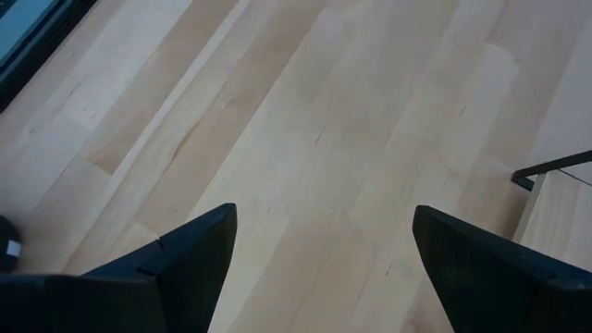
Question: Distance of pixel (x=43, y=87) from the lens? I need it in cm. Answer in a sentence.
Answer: Pixel (x=43, y=87) has a depth from the camera of 33.6 cm.

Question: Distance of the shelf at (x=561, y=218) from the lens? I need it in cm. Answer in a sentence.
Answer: The shelf at (x=561, y=218) has a depth from the camera of 26.5 cm.

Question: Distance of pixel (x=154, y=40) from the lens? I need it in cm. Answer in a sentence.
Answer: Pixel (x=154, y=40) has a depth from the camera of 35.0 cm.

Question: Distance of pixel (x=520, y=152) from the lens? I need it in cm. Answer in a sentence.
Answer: Pixel (x=520, y=152) has a depth from the camera of 32.5 cm.

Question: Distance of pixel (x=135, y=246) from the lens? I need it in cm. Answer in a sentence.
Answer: Pixel (x=135, y=246) has a depth from the camera of 30.2 cm.

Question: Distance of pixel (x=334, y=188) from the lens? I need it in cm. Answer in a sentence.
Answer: Pixel (x=334, y=188) has a depth from the camera of 31.6 cm.

